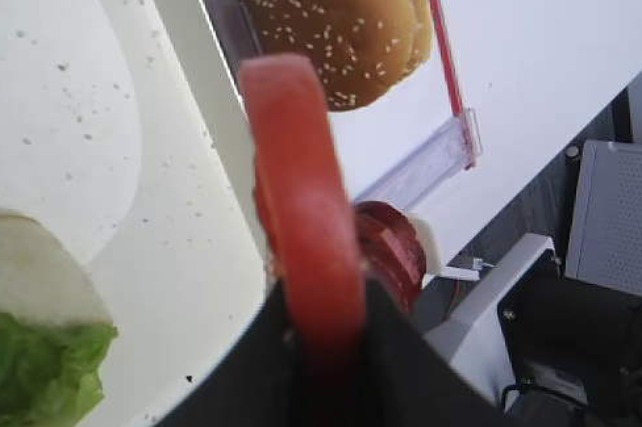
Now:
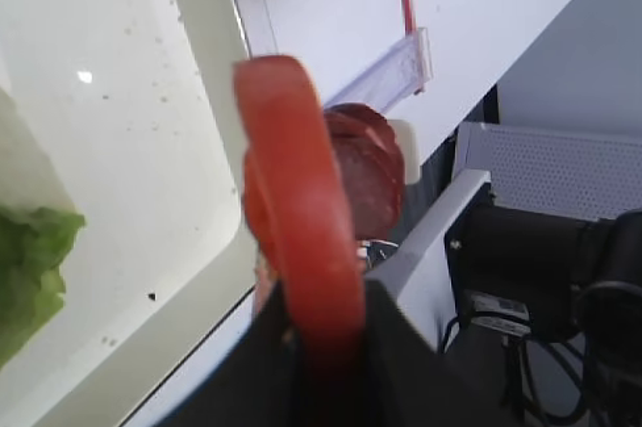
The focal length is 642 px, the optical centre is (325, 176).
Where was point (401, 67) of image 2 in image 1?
[447, 148]
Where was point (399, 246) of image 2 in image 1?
[450, 315]
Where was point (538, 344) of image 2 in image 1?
[597, 419]
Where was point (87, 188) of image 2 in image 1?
[129, 295]
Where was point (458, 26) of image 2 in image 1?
[516, 98]
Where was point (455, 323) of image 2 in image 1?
[514, 389]
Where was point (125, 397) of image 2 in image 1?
out of view
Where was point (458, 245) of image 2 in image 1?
[511, 315]
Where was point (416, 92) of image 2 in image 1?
[466, 168]
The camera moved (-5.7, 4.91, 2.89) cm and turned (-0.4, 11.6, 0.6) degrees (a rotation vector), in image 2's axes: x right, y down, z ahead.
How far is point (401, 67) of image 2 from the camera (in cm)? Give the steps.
Match in image 1: (447, 148)
Lens distortion: small
Corrected for the turn = (447, 148) rotated by (0.4, -11.6, -0.6) degrees = (315, 143)
Parallax in x = 315 − 401 = -86 px
Pixels from centre = 315 − 325 = -10 px
Depth = (focal length × move right − pixels from centre × move ahead) ÷ parallax = (642 × (-5.7) − (-10) × 2.89) ÷ (-86) = (-3659.4 − (-28.9)) ÷ (-86) = -3630.5 ÷ (-86) = 42.2 cm
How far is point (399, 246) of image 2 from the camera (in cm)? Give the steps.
Match in image 1: (450, 315)
Lens distortion: small
Corrected for the turn = (450, 315) rotated by (0.4, -11.6, -0.6) degrees = (320, 307)
Parallax in x = 320 − 399 = -79 px
Pixels from centre = 320 − 325 = -5 px
Depth = (focal length × move right − pixels from centre × move ahead) ÷ parallax = (642 × (-5.7) − (-5) × 2.89) ÷ (-79) = (-3659.4 − (-14.45)) ÷ (-79) = -3644.95 ÷ (-79) = 46.1 cm
